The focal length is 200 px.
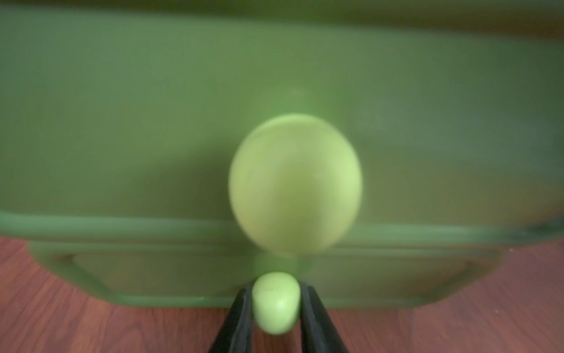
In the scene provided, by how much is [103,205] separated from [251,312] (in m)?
0.066

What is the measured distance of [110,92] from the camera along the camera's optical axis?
45mm

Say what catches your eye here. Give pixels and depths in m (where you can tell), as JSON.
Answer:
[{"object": "small pale green knob", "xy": [276, 305], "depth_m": 0.078}, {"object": "larger blurred knob", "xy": [294, 183]}]

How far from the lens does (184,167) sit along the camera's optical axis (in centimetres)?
5.6

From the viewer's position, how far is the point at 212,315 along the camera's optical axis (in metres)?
0.117

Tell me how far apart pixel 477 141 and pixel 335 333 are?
0.067 metres

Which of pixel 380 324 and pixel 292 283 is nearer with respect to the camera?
pixel 292 283

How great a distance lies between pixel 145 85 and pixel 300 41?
1.38 inches

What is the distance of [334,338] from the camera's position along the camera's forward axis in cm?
6.1

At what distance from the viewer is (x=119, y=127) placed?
0.160ft

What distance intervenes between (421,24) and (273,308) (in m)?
0.091

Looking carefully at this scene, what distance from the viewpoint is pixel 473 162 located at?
0.056m

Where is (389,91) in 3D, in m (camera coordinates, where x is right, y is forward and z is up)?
(0.026, 0.046, 0.019)

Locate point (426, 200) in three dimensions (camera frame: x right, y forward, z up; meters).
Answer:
(0.049, 0.065, -0.007)

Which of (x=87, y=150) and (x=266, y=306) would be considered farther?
(x=266, y=306)

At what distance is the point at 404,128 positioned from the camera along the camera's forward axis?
0.051 meters

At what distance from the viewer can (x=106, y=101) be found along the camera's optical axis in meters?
0.046

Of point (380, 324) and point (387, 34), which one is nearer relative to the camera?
point (387, 34)
